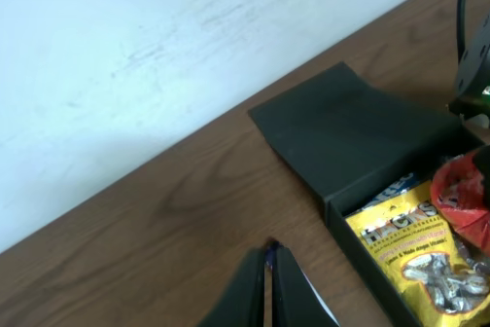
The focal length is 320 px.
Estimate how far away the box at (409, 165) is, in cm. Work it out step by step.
Physical span ≈ 20.7 cm
Edges: (325, 224), (465, 128)
Apparent span = √((465 − 325)² + (224 − 128)²) = 170 px
Distance from the camera = focal length × physical span / apparent span = 320 × 20.7 / 170 = 39.0 cm
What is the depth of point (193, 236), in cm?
44.6
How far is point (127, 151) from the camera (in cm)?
53.5
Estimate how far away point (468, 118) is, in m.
0.282
